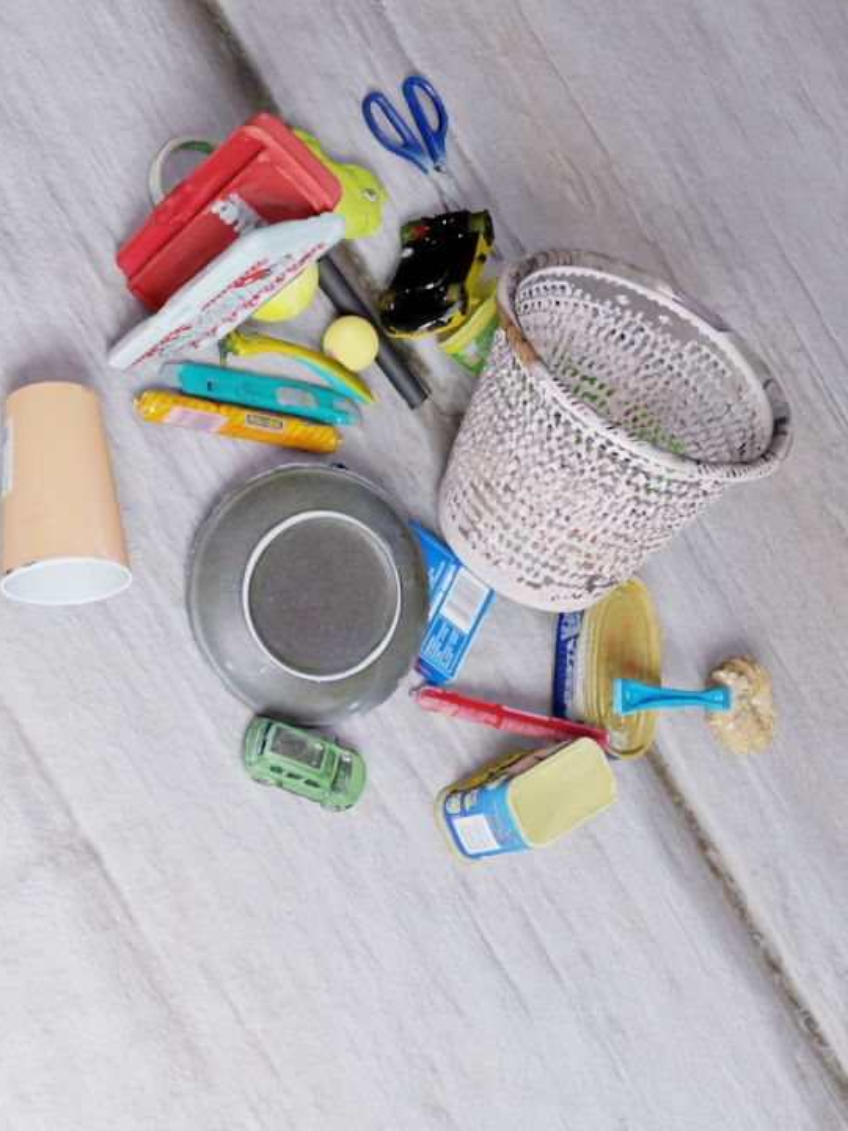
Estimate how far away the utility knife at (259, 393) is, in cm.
101.7
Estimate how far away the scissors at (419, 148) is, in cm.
117.6
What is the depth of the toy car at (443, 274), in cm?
109.3
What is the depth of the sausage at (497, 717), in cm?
103.5
